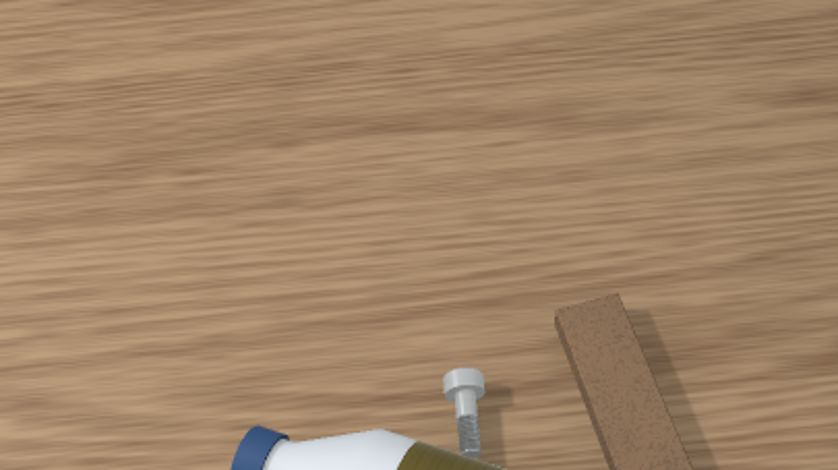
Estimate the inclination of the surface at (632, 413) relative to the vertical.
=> Around 90 deg.
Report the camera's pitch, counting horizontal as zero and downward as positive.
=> Around 56 deg.
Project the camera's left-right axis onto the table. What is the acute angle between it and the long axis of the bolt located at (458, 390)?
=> Around 86 deg.
